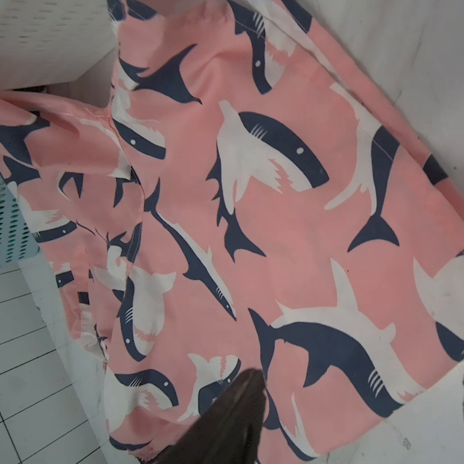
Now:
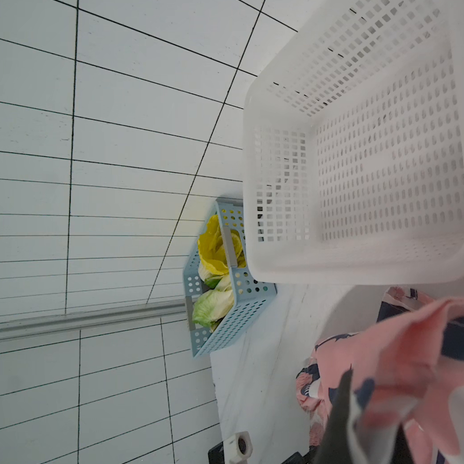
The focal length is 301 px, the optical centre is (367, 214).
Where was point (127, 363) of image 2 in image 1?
out of view
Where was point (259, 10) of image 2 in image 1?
out of view
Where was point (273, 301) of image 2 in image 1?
hidden
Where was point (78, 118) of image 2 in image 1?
out of view
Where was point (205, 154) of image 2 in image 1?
out of view
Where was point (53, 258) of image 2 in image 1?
out of view
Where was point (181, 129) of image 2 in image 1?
out of view
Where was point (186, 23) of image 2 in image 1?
out of view
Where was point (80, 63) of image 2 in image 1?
out of view
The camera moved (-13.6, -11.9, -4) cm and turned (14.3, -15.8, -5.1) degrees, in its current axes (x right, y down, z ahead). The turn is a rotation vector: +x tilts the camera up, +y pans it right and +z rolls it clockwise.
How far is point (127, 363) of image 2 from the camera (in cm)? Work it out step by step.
Match in image 1: out of view, so can't triangulate
Estimated depth ≈ 74.7 cm
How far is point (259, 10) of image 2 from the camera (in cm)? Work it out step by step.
Match in image 1: out of view, so can't triangulate
Estimated depth ≈ 36.3 cm
